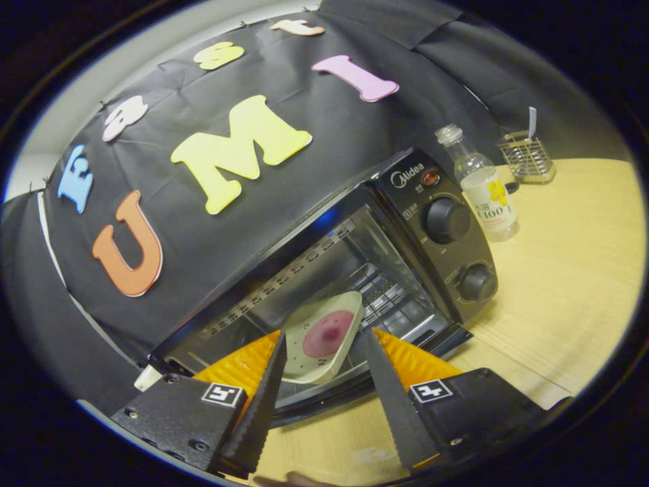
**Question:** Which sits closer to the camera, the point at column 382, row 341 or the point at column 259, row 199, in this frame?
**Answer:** point at column 382, row 341

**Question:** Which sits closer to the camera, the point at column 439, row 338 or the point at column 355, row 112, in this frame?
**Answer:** point at column 439, row 338

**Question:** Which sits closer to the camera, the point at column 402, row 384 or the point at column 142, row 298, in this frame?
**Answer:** point at column 402, row 384

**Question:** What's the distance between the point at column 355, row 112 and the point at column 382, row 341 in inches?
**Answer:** 28.1

